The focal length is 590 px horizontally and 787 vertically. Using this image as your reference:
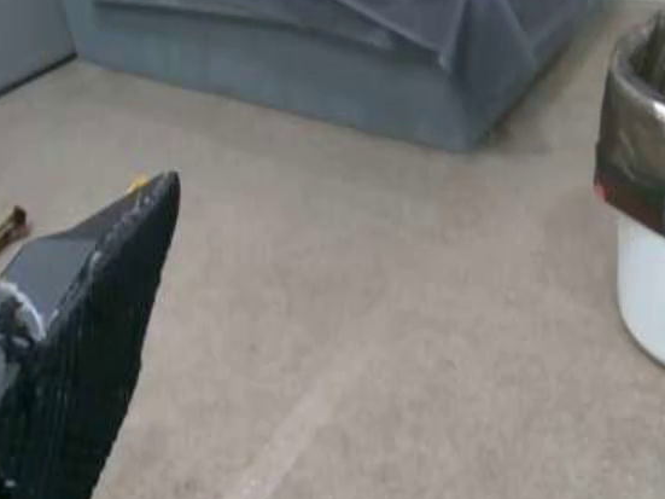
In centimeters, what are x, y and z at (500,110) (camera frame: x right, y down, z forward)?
(31.5, -19.3, 108.7)

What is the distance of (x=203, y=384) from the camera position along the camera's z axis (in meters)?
0.804

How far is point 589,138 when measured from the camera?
1.078 meters

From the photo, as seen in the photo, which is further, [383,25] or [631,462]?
[383,25]

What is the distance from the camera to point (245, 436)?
731 mm

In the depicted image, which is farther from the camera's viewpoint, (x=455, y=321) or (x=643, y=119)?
(x=455, y=321)

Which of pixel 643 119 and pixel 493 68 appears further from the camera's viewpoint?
pixel 493 68

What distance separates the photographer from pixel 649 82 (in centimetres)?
71.3

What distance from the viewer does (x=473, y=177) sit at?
1050 millimetres

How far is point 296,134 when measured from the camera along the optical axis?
1289mm

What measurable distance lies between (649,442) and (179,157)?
100.2 cm

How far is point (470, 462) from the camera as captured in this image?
2.135 ft

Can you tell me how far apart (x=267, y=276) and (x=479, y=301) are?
0.331 m

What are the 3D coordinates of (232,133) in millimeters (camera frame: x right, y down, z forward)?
(-223, -197, 1354)

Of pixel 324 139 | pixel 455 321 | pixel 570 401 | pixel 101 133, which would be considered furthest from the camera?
pixel 101 133

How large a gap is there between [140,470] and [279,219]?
17.04 inches

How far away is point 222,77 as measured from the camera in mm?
1489

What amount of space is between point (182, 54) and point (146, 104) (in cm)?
13.6

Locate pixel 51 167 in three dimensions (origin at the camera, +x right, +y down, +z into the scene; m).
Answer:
(-0.646, -0.143, 1.396)

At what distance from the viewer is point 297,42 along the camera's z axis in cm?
126.7

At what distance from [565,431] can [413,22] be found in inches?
22.35

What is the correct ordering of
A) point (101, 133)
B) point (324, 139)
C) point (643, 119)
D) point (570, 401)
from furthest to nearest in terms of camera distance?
point (101, 133), point (324, 139), point (570, 401), point (643, 119)

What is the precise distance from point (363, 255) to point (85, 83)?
1195 mm
